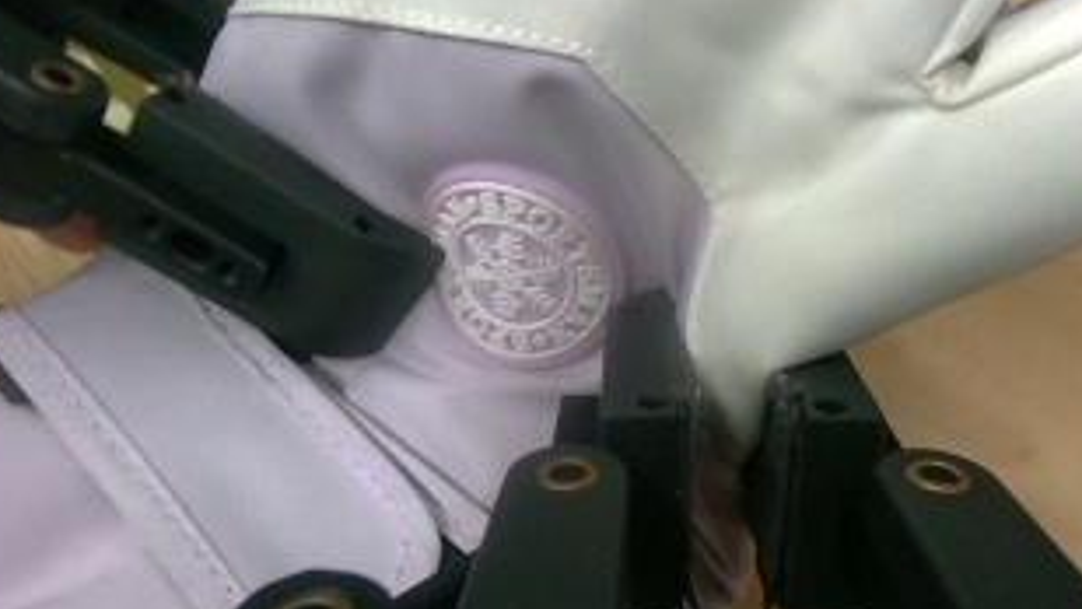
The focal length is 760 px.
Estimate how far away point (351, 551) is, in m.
0.083
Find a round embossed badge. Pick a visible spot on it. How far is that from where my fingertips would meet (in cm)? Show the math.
Where the fingertips would meet: at (692, 365), depth ≈ 11.2 cm
Round embossed badge: at (526, 281), depth ≈ 9.3 cm
Ahead = object depth - fingertip depth = 9.3 - 11.2 = -1.9 cm
Right of the fingertips ≈ -2.2 cm
Down from the fingertips ≈ -1.1 cm
Straight-line distance = √(ahead² + right² + down²) = √((-1.9)² + (-2.2)² + (-1.1)²) = 3.1 cm
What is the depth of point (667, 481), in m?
0.077
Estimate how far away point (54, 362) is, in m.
0.092
